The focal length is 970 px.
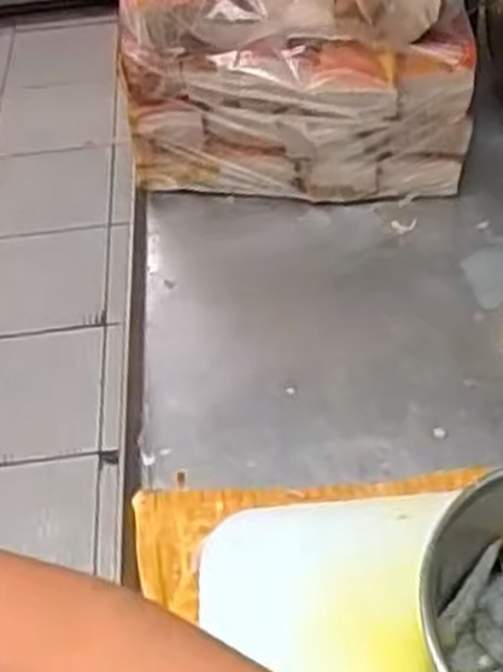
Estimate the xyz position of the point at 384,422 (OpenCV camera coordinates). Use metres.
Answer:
(0.097, 0.062, 0.716)

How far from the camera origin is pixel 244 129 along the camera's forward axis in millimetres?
834

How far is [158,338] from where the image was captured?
79.9 centimetres

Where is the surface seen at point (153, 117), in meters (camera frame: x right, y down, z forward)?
(-0.086, -0.192, 0.840)

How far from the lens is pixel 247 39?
30.04 inches

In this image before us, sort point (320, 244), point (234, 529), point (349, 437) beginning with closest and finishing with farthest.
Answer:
point (234, 529) → point (349, 437) → point (320, 244)

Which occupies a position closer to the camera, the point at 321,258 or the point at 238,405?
the point at 238,405

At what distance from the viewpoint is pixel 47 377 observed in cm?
192.4

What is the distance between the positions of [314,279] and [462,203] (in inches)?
6.37

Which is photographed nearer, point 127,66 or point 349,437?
point 349,437

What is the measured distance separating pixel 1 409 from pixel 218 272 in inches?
44.98

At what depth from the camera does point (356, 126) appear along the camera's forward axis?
2.652 ft

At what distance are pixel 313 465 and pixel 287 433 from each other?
0.107 ft

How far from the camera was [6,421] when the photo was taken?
1.888m

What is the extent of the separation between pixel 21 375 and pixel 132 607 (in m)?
1.606

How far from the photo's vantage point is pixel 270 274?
2.800 ft

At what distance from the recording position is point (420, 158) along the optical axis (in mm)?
842

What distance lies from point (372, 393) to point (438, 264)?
157 millimetres

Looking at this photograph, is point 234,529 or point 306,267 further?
point 306,267

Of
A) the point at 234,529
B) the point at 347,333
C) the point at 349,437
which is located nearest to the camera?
the point at 234,529

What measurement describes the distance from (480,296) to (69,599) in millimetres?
506

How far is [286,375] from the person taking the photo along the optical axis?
0.751 m

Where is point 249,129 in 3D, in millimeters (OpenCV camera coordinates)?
(-2, -180, 832)
